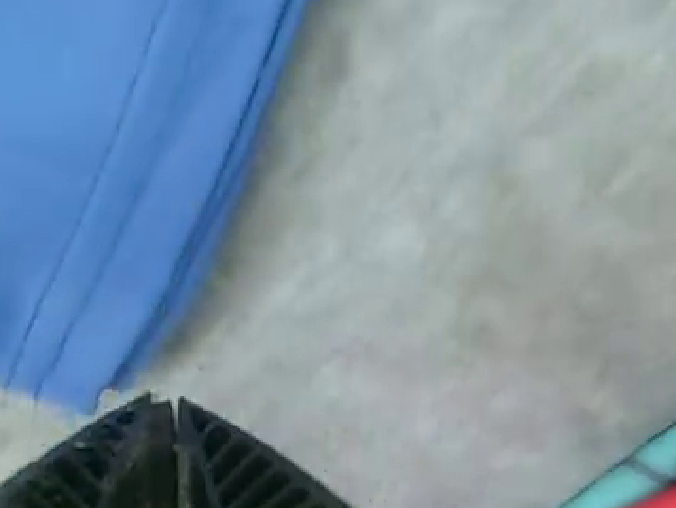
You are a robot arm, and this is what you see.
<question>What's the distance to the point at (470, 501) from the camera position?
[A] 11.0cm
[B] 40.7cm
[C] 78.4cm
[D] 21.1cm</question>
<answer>D</answer>
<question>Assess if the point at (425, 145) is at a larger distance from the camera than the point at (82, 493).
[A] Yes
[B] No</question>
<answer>A</answer>
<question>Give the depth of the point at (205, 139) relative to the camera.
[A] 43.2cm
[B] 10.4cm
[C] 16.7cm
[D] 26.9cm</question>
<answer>C</answer>
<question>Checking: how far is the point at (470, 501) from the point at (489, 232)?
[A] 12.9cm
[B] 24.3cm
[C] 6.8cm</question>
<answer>C</answer>
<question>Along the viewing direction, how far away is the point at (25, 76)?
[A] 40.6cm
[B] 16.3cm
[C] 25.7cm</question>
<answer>B</answer>
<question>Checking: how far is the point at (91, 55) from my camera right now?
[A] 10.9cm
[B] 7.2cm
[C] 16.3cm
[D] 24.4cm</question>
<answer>C</answer>
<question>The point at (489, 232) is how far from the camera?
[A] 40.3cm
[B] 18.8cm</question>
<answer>B</answer>
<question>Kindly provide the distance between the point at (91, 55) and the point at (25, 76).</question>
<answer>1.4cm</answer>
